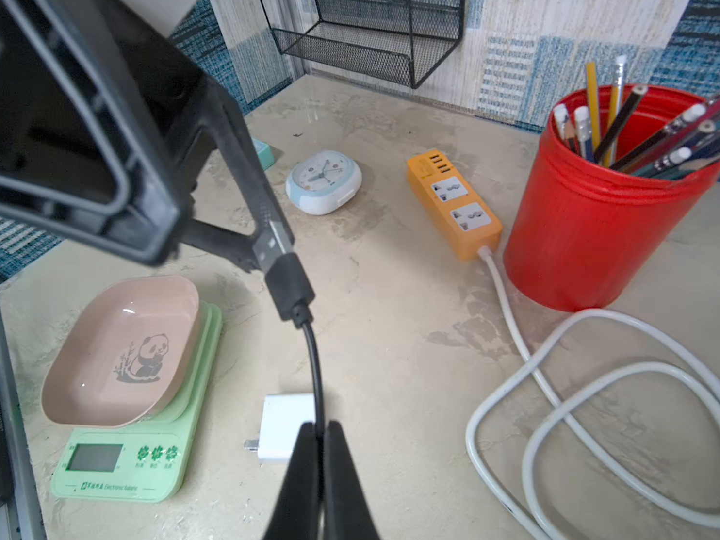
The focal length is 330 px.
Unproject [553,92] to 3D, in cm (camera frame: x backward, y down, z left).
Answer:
(-48.8, -23.4, -26.8)

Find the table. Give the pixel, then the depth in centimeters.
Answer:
(392,324), 35.7 centimeters

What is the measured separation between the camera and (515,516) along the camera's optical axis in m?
0.26

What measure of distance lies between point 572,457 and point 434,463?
103 mm

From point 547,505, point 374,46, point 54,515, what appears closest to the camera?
point 547,505

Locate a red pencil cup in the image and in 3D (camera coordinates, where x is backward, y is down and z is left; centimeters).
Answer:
(589,234), at (-27.3, -2.6, -17.3)

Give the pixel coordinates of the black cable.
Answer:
(314, 365)

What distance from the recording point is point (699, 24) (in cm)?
37.3

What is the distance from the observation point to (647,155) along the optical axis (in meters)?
0.24

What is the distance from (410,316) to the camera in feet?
1.19

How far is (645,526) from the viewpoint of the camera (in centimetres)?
25.2

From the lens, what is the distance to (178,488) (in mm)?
280

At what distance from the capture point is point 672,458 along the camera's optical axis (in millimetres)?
273

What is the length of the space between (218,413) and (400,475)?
0.18 meters

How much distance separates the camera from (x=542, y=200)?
0.938 feet

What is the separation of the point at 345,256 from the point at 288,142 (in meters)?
0.29

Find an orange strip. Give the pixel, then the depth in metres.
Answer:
[455,205], 0.404 metres

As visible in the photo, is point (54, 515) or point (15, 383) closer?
point (54, 515)

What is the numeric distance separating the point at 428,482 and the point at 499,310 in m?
0.17

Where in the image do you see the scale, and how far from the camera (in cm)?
(130, 467), 28.0 cm

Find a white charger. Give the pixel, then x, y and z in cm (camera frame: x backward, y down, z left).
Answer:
[278,426], at (-29.9, 13.4, 7.7)

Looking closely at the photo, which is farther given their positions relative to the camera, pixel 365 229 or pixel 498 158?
pixel 498 158

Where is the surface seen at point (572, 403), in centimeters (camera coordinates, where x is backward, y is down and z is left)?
(-29.4, 10.1, -17.2)
